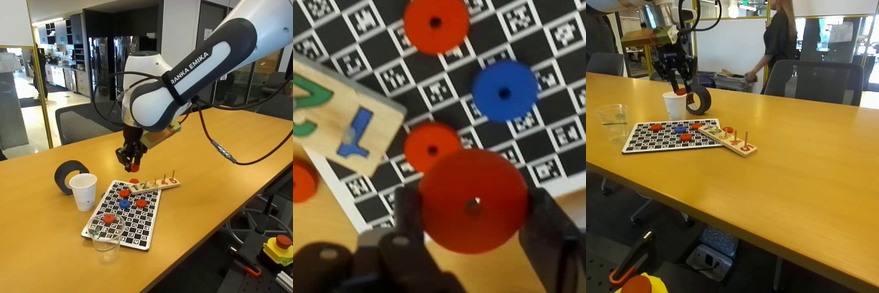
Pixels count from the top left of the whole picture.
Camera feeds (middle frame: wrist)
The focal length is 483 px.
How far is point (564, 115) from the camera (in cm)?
29.5
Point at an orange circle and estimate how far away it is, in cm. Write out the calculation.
Position in the image: (468, 182)
Edge pixels: (473, 149), (473, 253)
Span in pixels = 253 − 149 = 104 px
Actual span ≈ 3.6 cm
Depth = focal length × actual span ÷ span in pixels = 483 × 3.6 ÷ 104 = 16.7 cm
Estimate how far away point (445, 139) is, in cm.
30.2
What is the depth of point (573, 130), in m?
0.298
